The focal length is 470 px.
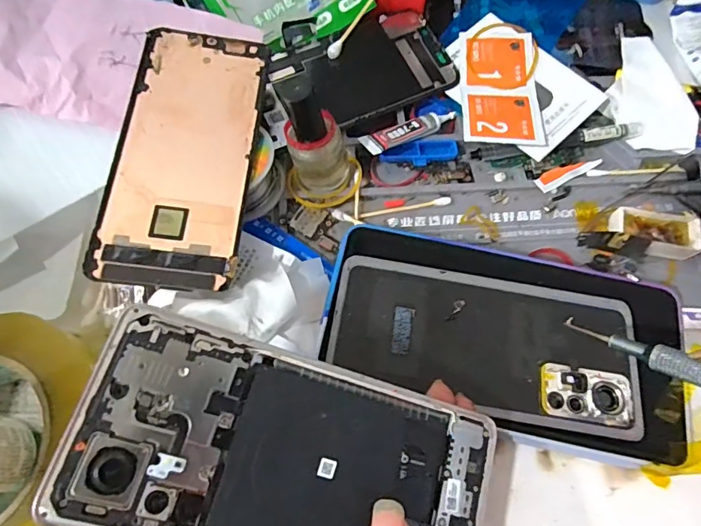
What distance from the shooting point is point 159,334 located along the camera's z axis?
0.171 m

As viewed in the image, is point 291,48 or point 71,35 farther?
point 291,48

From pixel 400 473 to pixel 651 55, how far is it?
328 millimetres

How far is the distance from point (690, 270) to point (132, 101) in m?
0.349

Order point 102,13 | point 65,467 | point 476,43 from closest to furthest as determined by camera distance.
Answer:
1. point 65,467
2. point 102,13
3. point 476,43

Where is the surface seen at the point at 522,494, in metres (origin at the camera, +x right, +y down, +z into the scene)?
(0.084, 0.112, 0.227)

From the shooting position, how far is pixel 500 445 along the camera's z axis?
0.234 m

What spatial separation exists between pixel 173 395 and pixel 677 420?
0.770 feet

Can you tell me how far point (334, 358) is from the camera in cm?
23.6

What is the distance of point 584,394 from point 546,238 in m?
0.098

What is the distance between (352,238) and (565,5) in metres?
0.254

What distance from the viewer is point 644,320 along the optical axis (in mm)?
254

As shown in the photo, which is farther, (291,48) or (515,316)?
(291,48)

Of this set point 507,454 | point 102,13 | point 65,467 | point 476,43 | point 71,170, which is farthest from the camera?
point 476,43

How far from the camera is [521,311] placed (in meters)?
0.252

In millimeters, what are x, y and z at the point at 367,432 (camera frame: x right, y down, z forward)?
(7, 68, 188)

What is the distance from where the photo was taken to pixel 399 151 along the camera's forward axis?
1.000 feet

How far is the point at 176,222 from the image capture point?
0.834 ft

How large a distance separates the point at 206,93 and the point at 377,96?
0.373 ft

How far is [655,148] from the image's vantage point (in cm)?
30.7

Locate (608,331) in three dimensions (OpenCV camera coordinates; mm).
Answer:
(140, 37, 253)

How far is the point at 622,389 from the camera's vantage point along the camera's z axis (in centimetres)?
23.9

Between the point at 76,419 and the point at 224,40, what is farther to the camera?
the point at 224,40
